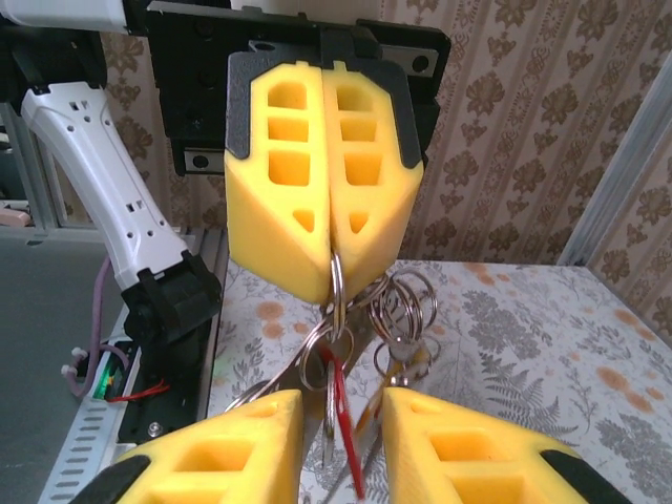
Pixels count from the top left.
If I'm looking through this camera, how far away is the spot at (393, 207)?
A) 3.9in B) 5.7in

A) 3.9in

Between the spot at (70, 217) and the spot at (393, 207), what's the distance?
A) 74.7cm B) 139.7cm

A) 74.7cm

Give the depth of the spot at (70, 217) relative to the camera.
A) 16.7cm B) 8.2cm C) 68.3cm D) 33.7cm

C) 68.3cm

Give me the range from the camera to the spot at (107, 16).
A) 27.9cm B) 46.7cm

A) 27.9cm

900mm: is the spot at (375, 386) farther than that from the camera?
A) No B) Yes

A) No

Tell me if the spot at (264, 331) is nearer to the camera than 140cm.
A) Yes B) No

A) Yes

